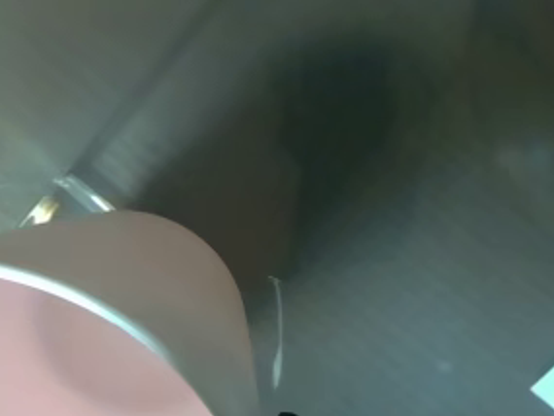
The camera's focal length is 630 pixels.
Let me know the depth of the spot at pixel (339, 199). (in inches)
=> approximately 7.0 inches
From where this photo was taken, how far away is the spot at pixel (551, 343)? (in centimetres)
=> approximately 18.3 centimetres
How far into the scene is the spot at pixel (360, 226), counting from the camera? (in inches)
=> approximately 7.1 inches
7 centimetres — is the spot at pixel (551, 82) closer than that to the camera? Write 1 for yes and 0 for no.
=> 0
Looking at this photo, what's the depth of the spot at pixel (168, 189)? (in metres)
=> approximately 0.180 metres
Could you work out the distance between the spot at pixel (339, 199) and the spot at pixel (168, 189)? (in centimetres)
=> approximately 4.9 centimetres
